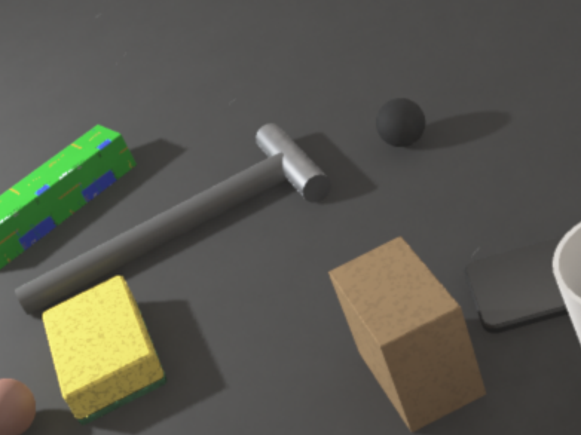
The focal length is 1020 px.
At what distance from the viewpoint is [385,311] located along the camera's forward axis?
24.74 inches

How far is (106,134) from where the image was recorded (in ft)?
3.27

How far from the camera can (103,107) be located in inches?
44.60

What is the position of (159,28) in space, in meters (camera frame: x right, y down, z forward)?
(-0.161, -0.233, 1.249)

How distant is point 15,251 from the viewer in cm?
94.8

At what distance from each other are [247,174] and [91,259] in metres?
0.15

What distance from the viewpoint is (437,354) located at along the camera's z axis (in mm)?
626

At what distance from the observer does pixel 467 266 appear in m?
0.74

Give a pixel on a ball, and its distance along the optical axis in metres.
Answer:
(400,122), 0.867 metres

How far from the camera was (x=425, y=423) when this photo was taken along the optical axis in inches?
25.72

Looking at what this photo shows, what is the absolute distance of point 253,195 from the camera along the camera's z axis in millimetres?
897

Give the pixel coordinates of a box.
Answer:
(45,198)

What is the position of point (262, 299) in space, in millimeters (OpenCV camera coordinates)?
(-22, 64, 798)
